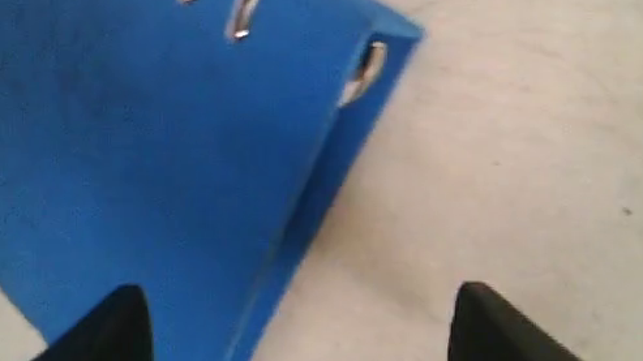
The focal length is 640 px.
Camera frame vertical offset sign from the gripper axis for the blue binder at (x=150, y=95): up
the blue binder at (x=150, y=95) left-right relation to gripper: left
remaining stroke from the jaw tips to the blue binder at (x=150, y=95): 2 inches
